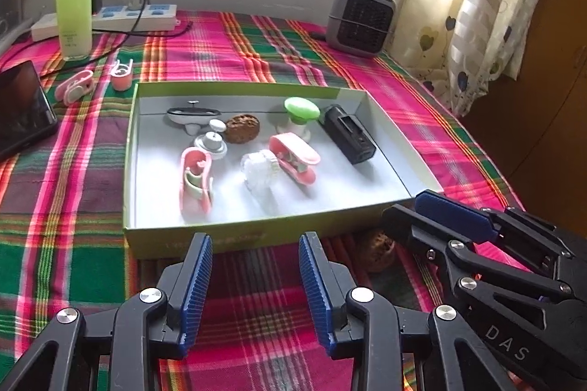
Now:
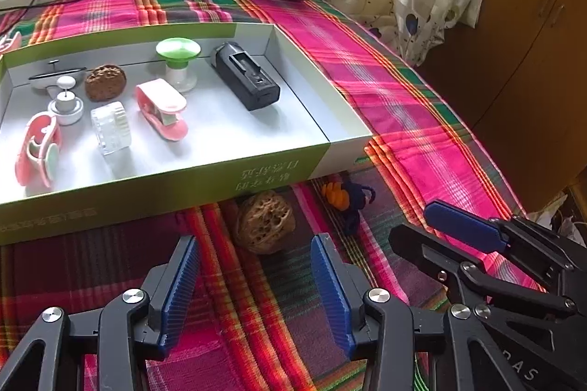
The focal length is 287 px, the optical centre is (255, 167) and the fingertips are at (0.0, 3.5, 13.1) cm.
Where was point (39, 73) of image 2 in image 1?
[173, 108]
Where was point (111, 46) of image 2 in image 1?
[240, 95]
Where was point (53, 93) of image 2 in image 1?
[191, 130]
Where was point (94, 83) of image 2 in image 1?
[237, 129]
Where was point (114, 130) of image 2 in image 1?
[269, 174]
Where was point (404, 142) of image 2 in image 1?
[458, 195]
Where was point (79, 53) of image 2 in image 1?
[213, 96]
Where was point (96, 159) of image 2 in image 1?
[245, 194]
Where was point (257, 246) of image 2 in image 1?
[374, 267]
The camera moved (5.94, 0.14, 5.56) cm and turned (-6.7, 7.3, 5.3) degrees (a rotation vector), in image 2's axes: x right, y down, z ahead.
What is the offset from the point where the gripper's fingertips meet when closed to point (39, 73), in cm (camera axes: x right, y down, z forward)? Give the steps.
In image 1: (173, 108)
Lens distortion: too large to triangulate
Depth by eye ≈ 17.1 cm
Right of the camera ≈ -17.2 cm
Down from the camera ≈ -7.5 cm
Offset = (right, down, depth) − fingertips = (-17.2, -7.5, 17.1) − (0.0, 3.5, 13.1) = (-17.2, -11.0, 4.0) cm
Is that point where the fingertips would close? no
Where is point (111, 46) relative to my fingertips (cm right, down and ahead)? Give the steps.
In image 1: (240, 95)
Lens distortion: too large to triangulate
Depth by eye ≈ 18.9 cm
Right of the camera ≈ -11.2 cm
Down from the camera ≈ -9.5 cm
Offset = (right, down, depth) − fingertips = (-11.2, -9.5, 18.9) − (0.0, 3.5, 13.1) = (-11.2, -13.0, 5.8) cm
Is that point where the fingertips would close? no
